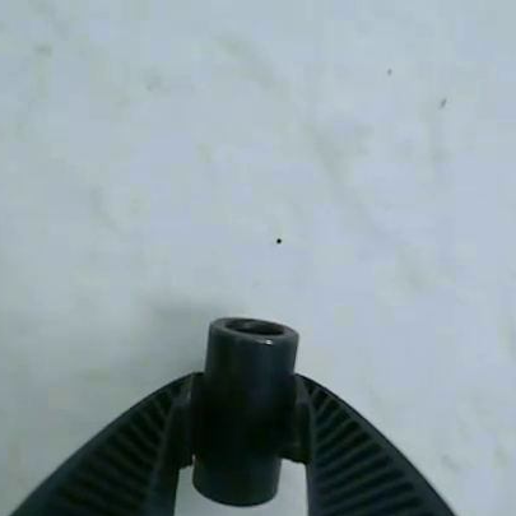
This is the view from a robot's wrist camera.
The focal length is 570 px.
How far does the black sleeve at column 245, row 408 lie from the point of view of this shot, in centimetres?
11.5 centimetres

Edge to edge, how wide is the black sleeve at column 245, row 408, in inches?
0.8 inches

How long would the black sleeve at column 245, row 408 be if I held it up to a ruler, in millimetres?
39 millimetres

